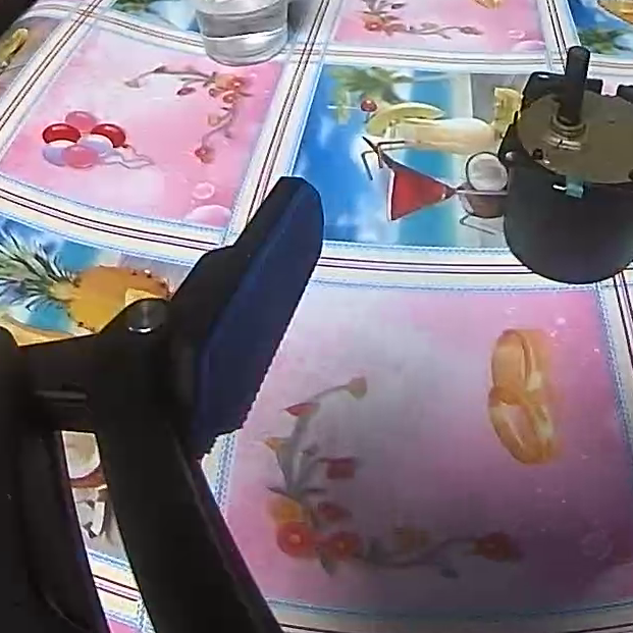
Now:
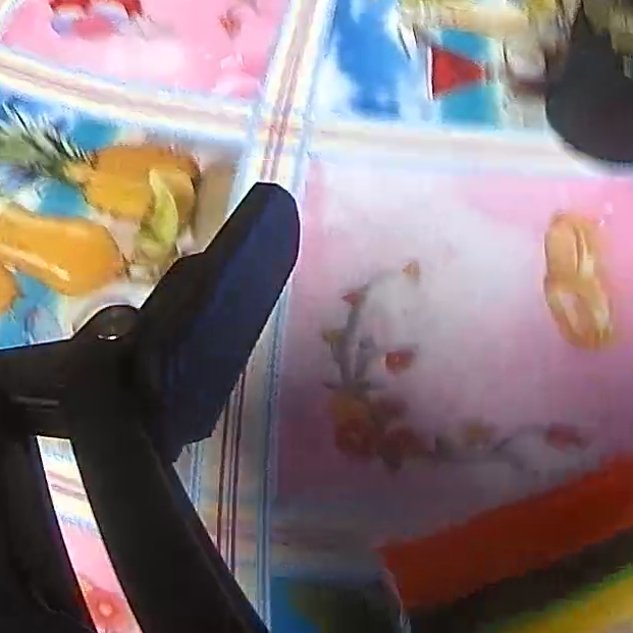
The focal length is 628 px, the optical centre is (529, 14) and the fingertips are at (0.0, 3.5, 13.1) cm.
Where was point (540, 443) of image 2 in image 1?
[475, 552]
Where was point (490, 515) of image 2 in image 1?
[422, 617]
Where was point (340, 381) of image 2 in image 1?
[284, 486]
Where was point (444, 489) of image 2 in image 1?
[377, 592]
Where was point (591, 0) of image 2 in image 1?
[526, 120]
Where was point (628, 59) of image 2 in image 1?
[561, 177]
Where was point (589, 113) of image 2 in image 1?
[537, 228]
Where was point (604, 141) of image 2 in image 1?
[555, 254]
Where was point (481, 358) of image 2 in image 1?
[421, 469]
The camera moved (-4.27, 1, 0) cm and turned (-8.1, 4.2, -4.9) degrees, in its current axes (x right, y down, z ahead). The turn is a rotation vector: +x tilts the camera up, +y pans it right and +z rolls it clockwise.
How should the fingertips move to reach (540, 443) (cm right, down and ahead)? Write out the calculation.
In image 1: (475, 552)
Lens distortion: too large to triangulate
Depth by eye ~ 15.3 cm
Right of the camera ~ 0.3 cm
Down from the camera ~ 12.6 cm
Offset = (right, down, depth) - fingertips = (0.3, 12.6, 15.3) - (0.0, 3.5, 13.1) = (0.3, 9.1, 2.2) cm
Is that point where the fingertips would close? no
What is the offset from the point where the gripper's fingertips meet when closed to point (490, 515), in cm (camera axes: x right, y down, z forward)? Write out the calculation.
In image 1: (422, 617)
Lens distortion: too large to triangulate
Depth by eye ~ 12.3 cm
Right of the camera ~ -1.0 cm
Down from the camera ~ 12.9 cm
Offset = (right, down, depth) - fingertips = (-1.0, 12.9, 12.3) - (0.0, 3.5, 13.1) = (-1.0, 9.4, -0.8) cm
Is that point where the fingertips would close? no
